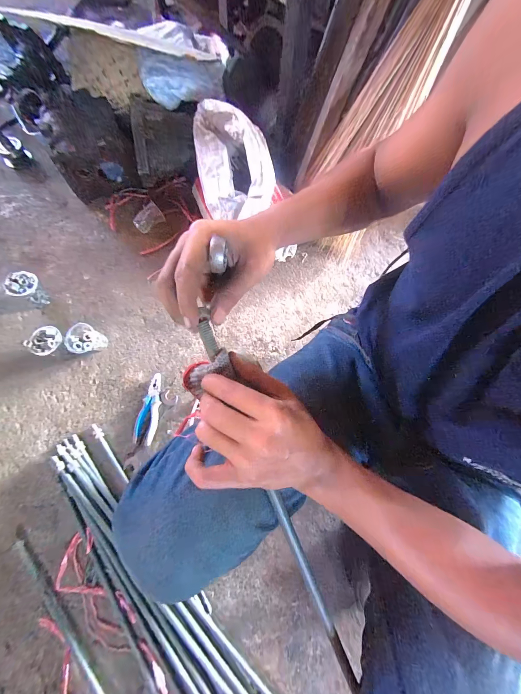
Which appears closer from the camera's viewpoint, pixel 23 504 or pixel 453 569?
pixel 453 569

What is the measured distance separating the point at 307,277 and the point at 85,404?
0.728 meters

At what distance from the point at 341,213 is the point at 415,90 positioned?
55.4 cm

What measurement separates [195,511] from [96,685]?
25.87 inches

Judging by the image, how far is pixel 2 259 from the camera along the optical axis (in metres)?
0.813

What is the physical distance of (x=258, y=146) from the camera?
62.0cm

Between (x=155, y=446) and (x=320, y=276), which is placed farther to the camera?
(x=320, y=276)

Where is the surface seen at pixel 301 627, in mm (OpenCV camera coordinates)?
(90, 616, 582)

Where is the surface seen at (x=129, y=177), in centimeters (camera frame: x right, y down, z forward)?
(-42.5, -55.1, 86.0)

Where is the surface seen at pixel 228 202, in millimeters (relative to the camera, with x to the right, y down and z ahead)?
(-85, -382, 702)

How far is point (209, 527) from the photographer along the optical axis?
23.3 cm

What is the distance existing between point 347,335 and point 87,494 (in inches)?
25.49

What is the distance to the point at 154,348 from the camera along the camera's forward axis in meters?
0.747

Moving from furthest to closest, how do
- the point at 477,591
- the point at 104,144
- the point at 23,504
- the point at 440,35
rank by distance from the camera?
the point at 104,144, the point at 23,504, the point at 440,35, the point at 477,591

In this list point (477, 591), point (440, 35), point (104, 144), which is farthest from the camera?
point (104, 144)

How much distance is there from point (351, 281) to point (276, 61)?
80.0 centimetres

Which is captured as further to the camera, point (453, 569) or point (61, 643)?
point (61, 643)

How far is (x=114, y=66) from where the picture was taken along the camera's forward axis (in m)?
0.793

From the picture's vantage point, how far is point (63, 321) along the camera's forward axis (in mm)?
753

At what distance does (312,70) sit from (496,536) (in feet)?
3.701

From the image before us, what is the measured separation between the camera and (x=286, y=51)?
980mm

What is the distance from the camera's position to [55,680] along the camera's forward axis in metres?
0.526

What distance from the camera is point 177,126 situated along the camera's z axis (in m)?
0.789
